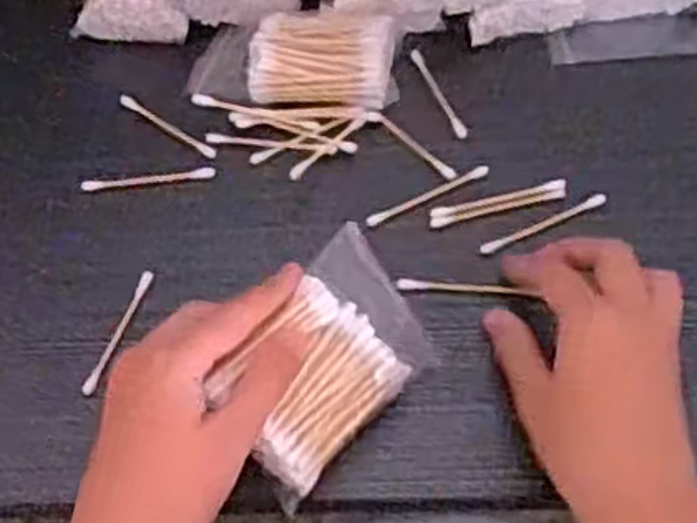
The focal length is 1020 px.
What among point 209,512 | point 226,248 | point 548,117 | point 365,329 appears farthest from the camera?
point 548,117

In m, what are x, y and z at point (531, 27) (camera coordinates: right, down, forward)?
(0.100, -0.128, 0.580)

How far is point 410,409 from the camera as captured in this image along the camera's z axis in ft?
1.477

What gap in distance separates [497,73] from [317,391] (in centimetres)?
24.2

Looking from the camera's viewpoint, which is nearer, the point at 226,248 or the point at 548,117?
the point at 226,248

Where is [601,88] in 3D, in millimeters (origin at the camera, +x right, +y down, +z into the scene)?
(135, -93, 570)

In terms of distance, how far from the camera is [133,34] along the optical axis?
57.7cm

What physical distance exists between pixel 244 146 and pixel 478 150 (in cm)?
12.2

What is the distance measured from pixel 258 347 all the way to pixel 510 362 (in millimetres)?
108

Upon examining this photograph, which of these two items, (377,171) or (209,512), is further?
(377,171)

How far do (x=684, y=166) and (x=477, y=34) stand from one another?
0.131 metres

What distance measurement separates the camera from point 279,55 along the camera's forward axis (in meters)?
0.543

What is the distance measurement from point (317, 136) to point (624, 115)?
0.161m

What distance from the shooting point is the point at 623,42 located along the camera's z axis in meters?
0.591

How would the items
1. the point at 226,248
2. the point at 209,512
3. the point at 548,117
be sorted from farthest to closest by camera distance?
the point at 548,117 > the point at 226,248 > the point at 209,512

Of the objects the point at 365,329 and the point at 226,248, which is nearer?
the point at 365,329

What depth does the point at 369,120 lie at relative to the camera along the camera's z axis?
0.551 metres

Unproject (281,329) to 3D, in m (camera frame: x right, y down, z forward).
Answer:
(-0.028, 0.028, 0.418)

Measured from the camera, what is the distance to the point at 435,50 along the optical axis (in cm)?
58.7

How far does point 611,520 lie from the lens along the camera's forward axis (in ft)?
1.245

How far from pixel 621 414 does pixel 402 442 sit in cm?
9.5

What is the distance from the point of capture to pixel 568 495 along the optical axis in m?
0.394

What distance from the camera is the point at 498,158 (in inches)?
21.17
